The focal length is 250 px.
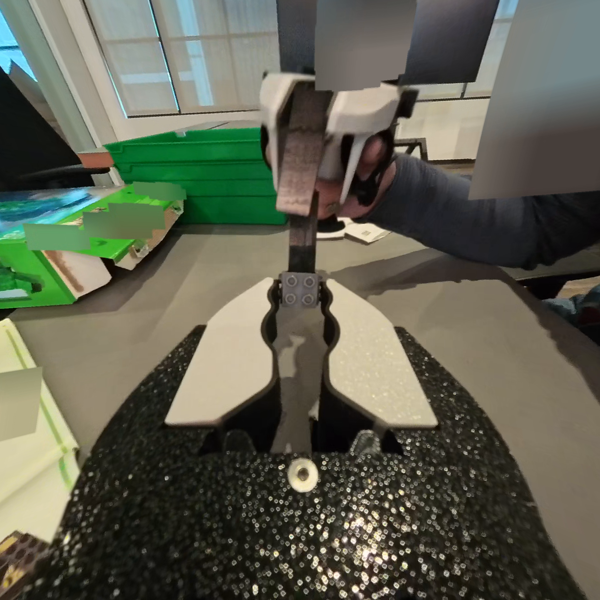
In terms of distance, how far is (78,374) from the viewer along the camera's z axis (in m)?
0.207

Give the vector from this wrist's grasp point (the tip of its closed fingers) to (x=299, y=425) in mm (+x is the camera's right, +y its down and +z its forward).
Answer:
(-1, 93, 24)

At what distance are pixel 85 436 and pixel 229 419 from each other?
6.82 inches

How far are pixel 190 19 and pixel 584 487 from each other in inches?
173.82

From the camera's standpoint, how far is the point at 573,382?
7.26 inches

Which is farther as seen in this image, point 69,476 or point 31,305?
point 31,305

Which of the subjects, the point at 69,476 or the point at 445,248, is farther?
the point at 445,248

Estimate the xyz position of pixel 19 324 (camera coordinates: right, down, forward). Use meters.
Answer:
(-0.288, 0.026, 0.259)

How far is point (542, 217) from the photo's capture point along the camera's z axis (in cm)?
26.6

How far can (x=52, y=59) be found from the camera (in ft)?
8.896

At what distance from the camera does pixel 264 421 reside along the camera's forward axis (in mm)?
73

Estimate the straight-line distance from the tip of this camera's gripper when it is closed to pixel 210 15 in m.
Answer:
4.235

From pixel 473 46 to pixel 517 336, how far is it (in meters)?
2.916

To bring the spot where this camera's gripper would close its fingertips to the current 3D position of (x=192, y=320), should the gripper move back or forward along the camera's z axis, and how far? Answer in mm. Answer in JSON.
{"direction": "forward", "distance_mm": 110}

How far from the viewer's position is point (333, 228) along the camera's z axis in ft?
0.751

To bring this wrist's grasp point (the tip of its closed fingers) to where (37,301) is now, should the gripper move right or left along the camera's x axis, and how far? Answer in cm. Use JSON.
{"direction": "left", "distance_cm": 28.5}

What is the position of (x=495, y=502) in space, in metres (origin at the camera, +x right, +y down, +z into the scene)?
(0.039, 0.040, 0.050)

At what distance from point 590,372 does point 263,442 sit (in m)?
0.247

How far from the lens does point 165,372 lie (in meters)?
0.075

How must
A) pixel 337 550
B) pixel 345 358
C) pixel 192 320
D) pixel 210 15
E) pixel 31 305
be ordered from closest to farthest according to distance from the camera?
1. pixel 337 550
2. pixel 345 358
3. pixel 192 320
4. pixel 31 305
5. pixel 210 15

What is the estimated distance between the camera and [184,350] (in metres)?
0.083

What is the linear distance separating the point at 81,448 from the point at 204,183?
0.372 meters

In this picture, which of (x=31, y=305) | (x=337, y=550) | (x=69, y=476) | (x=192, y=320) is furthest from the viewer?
(x=31, y=305)

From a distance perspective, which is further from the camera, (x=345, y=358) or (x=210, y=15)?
(x=210, y=15)

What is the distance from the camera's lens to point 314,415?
173 mm

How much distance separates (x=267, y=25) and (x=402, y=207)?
3.999 metres

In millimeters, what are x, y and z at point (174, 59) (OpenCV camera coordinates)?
(-1499, -2876, 3007)
